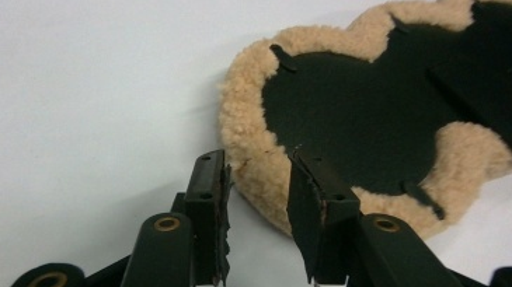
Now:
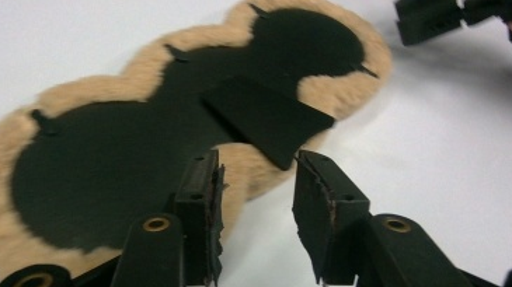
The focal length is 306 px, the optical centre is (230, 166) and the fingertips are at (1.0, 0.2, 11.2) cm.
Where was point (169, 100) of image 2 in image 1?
[394, 66]
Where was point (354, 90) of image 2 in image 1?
out of view
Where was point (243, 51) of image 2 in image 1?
[460, 36]
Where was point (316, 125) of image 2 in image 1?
out of view
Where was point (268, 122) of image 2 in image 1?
[507, 111]
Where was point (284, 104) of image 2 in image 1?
out of view
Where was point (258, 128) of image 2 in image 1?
[498, 114]
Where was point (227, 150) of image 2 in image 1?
[467, 129]
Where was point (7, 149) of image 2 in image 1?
[260, 73]
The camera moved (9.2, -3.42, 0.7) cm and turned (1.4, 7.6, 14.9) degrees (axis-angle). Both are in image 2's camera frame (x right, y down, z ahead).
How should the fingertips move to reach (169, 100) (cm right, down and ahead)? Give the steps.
Match in image 1: (394, 66)
Lens distortion: small
Without the rotation = (394, 66) rotated by (-1.4, -7.6, -14.9) degrees = (317, 48)
Disparity in x = 317 - 169 = 148 px
Pixels from centre = 317 - 230 = 87 px
Depth = (focal length * move right - pixels from centre * move ahead) / disparity = (306 * 9.2 - 87 * 0.7) / 148 = (2815.2 - 60.9) / 148 = 2754.3 / 148 = 18.6 cm
Right of the camera = (x - centre x) * depth / focal length = (169 - 230) * 18.6 / 306 = -3.7 cm
Down from the camera = (y - centre y) * depth / focal length = (100 - 166) * 18.6 / 306 = -4.0 cm
Offset = (right, down, depth) - fingertips = (-3.7, -4.0, 18.6) - (1.0, 0.2, 11.2) = (-4.7, -4.2, 7.4) cm
Between the fingers? no
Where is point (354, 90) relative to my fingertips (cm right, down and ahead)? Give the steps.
Match in image 1: out of view, so can't triangulate
Depth by eye ~ 20.3 cm
Right of the camera = (x - centre x) * depth / focal length = (354 - 230) * 20.3 / 306 = 8.2 cm
Down from the camera = (y - centre y) * depth / focal length = (90 - 166) * 20.3 / 306 = -5.0 cm
Offset = (right, down, depth) - fingertips = (8.2, -5.0, 20.3) - (1.0, 0.2, 11.2) = (7.2, -5.2, 9.1) cm
Between the fingers? no
